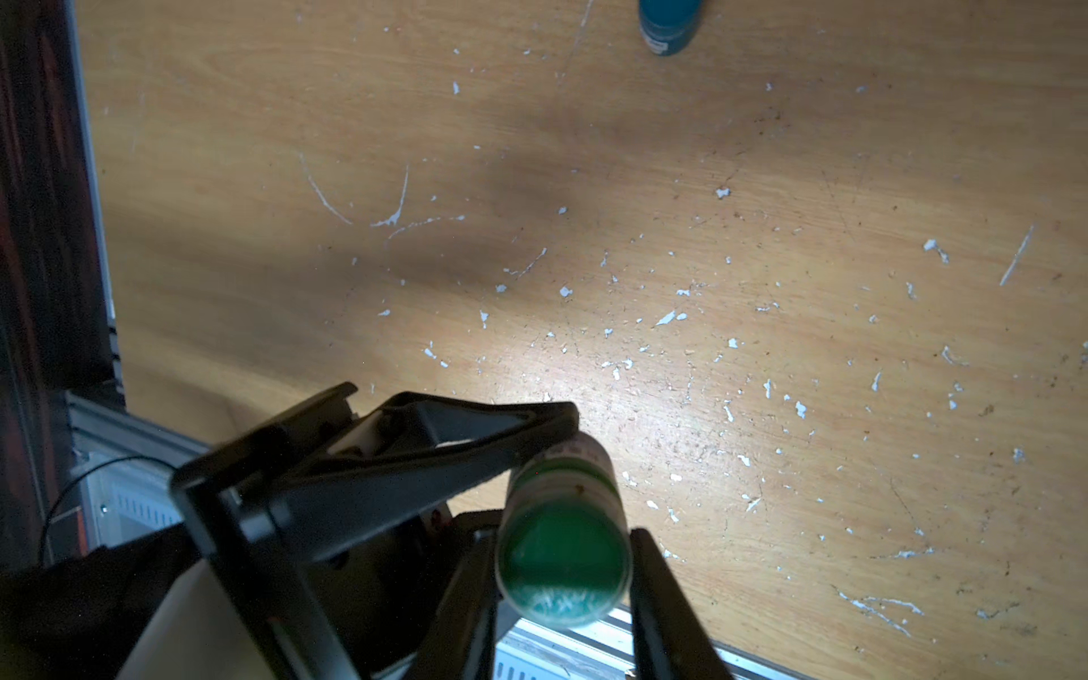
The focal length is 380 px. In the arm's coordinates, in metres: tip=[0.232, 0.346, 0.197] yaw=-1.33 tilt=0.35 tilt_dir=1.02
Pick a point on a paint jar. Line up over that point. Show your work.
Paint jar: at (564, 544)
Going straight down, the gripper lands at: (553, 554)
Gap right in the picture ≈ 0.005 m
Gap up in the picture ≈ 0.011 m
Picture right, in the arm's axes = (cos(yaw), sin(yaw)) = (cos(-1.33), sin(-1.33)) = (0.238, -0.971)
Picture up, in the arm's axes = (-sin(yaw), cos(yaw)) = (0.971, 0.238)
Move = gap right × picture right + gap up × picture up = 0.005 × (0.238, -0.971) + 0.011 × (0.971, 0.238) = (0.012, -0.002) m
Goal = tip + move = (0.232, 0.346) + (0.012, -0.002) = (0.244, 0.344) m
Distance to move = √(0.012² + (-0.002)²) = 0.012 m
Lined up already (within 0.02 m)? 0.012 < 0.02, so yes
